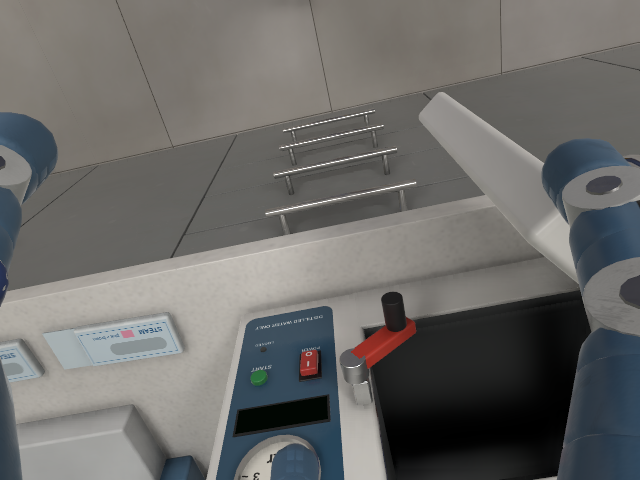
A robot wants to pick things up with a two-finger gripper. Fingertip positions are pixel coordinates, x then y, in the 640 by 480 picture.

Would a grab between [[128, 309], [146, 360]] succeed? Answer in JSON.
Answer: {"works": true}

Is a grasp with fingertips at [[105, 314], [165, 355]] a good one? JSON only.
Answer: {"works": true}

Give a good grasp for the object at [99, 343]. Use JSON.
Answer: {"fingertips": [[100, 314], [127, 364]]}

